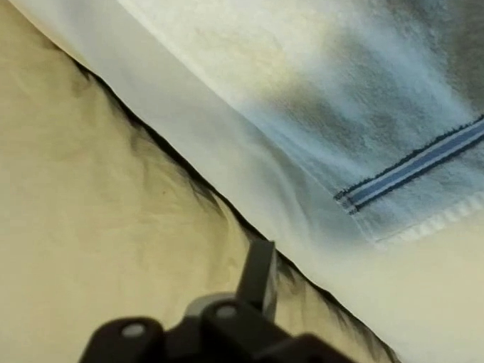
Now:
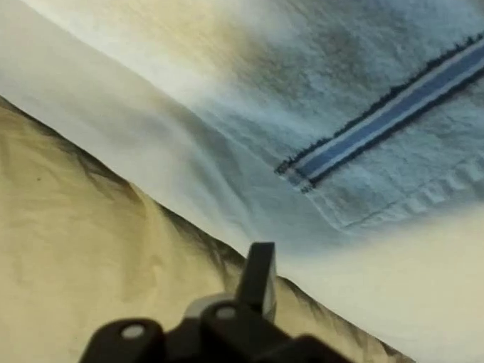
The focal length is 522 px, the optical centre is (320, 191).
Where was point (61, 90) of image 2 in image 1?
[204, 133]
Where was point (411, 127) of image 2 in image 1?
[424, 176]
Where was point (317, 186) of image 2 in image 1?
[360, 210]
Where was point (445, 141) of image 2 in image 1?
[445, 187]
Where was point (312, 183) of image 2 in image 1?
[356, 208]
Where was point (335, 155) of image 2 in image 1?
[374, 190]
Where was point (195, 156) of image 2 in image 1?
[280, 183]
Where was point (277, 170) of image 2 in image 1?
[335, 197]
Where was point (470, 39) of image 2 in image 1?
[461, 126]
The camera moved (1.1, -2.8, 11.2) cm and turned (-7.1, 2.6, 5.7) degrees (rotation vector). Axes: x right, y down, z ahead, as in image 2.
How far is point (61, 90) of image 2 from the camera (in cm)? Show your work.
Same point in image 1: (204, 133)
Lens distortion: small
Corrected for the turn = (204, 133) rotated by (7.1, -2.6, -5.7) degrees = (168, 79)
Parallax in x = 168 - 61 = 107 px
Pixels from centre = 168 - 320 = -152 px
Depth = (focal length * move right - pixels from centre * move ahead) / parallax = (522 * 1.1 - (-152) * 11.2) / 107 = (574.2 - (-1702.4)) / 107 = 2276.6 / 107 = 21.3 cm
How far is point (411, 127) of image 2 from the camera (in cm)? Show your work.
Same point in image 1: (424, 176)
Lens distortion: small
Corrected for the turn = (424, 176) rotated by (7.1, -2.6, -5.7) degrees = (395, 102)
Parallax in y = 102 - 127 = -25 px
Pixels from centre = 102 - 191 = -89 px
Depth = (focal length * move down - pixels from centre * move ahead) / parallax = (522 * (-2.8) - (-89) * 11.2) / (-25) = (-1461.6 - (-996.8)) / (-25) = -464.8 / (-25) = 18.6 cm
